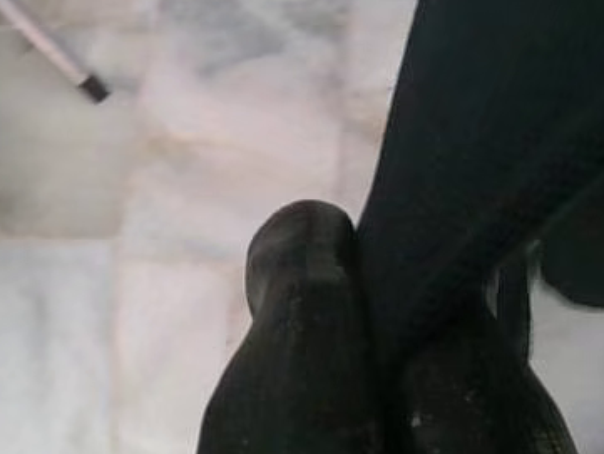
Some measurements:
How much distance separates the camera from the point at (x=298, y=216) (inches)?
3.7 in
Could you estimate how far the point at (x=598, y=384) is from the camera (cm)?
61.0 cm
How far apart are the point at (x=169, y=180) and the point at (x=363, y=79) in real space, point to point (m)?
0.255 m
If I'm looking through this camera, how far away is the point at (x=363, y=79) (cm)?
75.4 cm
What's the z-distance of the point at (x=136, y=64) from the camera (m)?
0.848 m
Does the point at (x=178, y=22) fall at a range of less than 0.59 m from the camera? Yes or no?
no
